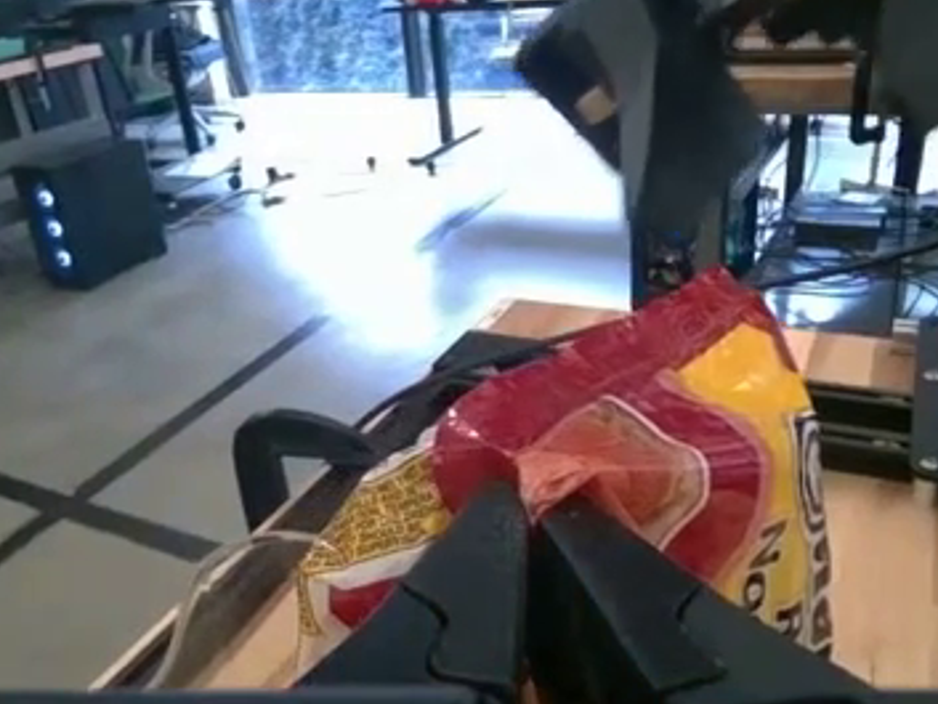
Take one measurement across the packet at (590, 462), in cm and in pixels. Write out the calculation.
Real size ≈ 6.2 cm
Edges: (394, 462), (817, 462)
Apparent size = 817 − 394 = 423 px
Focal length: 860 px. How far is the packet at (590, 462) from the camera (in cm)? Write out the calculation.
Depth = focal length × real size ÷ apparent size = 860 × 6.2 ÷ 423 = 12.6 cm
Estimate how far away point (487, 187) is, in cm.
404.7
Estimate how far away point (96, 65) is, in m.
3.503
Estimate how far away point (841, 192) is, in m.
2.662
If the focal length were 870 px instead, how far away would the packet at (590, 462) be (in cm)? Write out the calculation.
Depth = focal length × real size ÷ apparent size = 870 × 6.2 ÷ 423 = 12.8 cm
